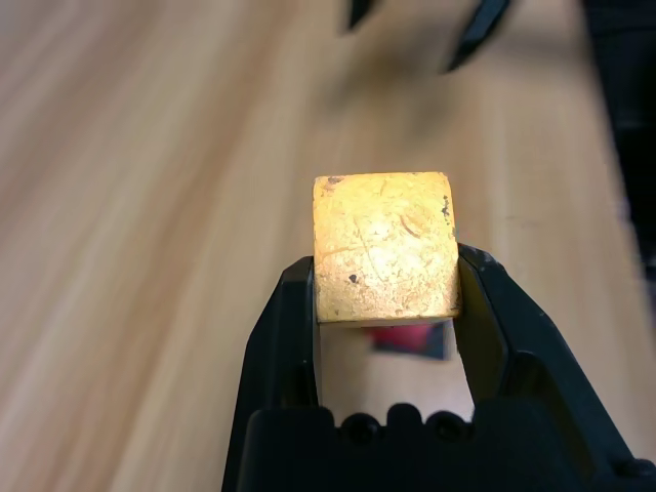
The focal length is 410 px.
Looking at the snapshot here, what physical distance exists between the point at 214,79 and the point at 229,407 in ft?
0.98

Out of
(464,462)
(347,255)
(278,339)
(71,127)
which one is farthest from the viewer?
(71,127)

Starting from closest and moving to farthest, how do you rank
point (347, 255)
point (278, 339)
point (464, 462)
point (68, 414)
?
point (464, 462) < point (278, 339) < point (347, 255) < point (68, 414)

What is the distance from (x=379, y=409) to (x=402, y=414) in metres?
0.19

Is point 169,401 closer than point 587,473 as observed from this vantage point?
No

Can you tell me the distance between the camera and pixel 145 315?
0.897 feet

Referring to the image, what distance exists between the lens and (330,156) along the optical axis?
0.34m

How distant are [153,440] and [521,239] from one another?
275mm

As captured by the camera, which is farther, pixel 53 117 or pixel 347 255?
pixel 53 117

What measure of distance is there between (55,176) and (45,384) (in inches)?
6.77

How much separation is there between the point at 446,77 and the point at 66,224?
0.35m

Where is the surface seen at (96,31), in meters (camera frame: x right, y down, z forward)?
(-0.240, -0.226, 0.416)

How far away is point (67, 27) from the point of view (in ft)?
1.38

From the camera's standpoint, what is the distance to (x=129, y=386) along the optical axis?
0.25 m

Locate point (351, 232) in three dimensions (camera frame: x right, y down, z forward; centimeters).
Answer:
(0.7, -0.5, 12.3)

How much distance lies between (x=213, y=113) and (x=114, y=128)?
8.8 cm

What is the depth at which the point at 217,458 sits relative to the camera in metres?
0.23

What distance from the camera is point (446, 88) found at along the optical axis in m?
0.37

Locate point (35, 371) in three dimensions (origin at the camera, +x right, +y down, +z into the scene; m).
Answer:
(-0.186, 0.078, 0.255)

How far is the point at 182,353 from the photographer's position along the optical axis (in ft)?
0.85

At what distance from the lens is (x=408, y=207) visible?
0.407 ft

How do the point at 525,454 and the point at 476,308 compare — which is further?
the point at 476,308

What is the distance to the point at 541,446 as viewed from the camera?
0.06 m
